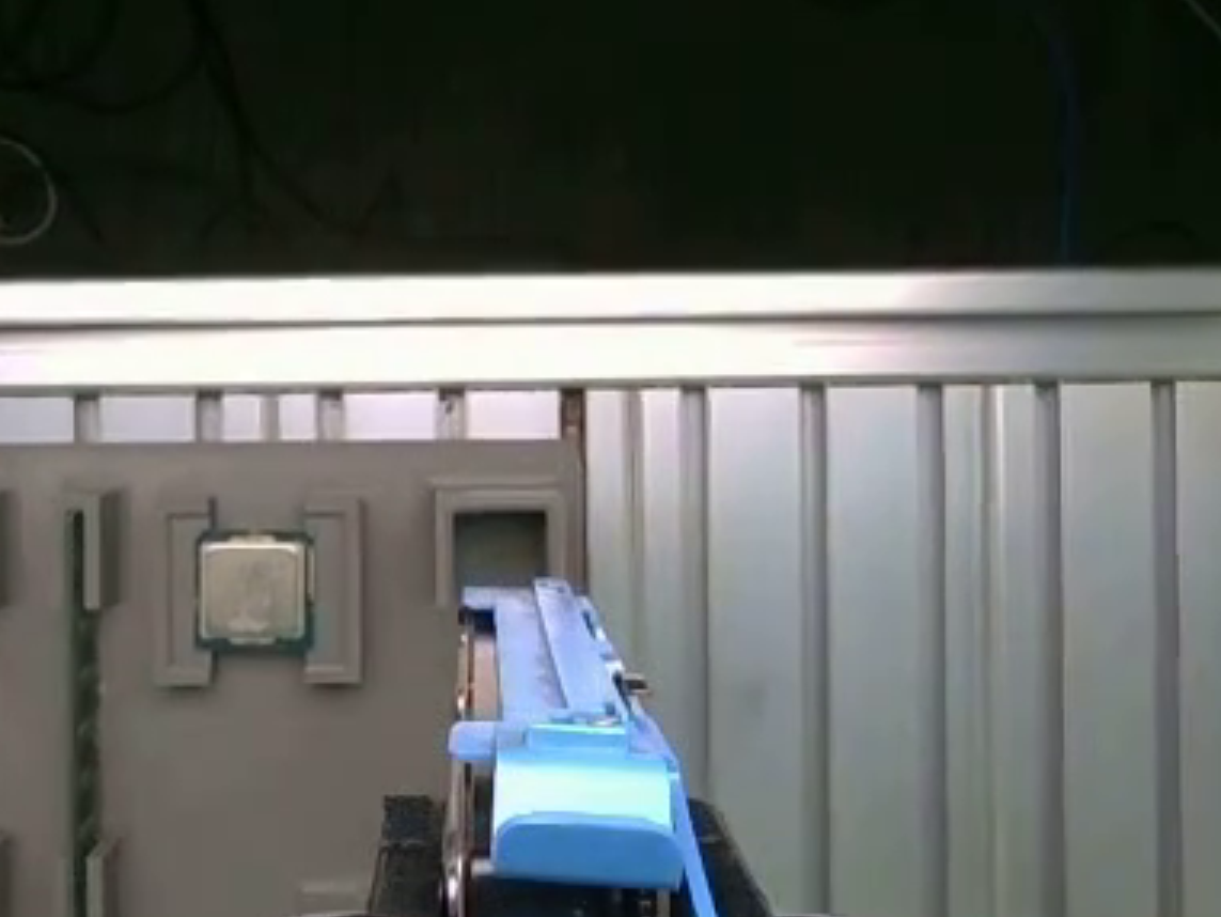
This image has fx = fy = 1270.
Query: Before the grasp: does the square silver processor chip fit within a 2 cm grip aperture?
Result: Nope.
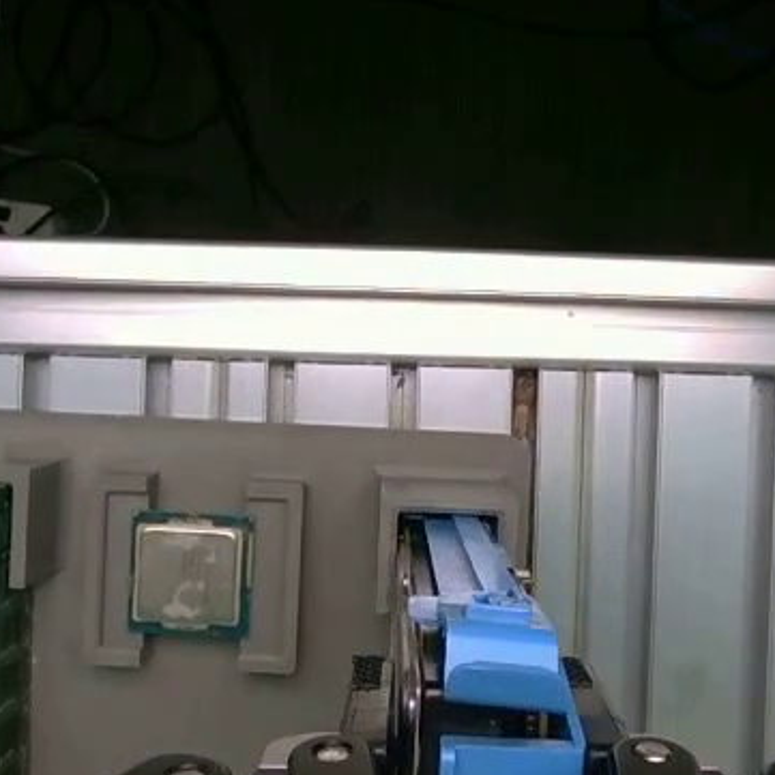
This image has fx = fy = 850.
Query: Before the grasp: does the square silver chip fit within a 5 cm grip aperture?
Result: Yep.
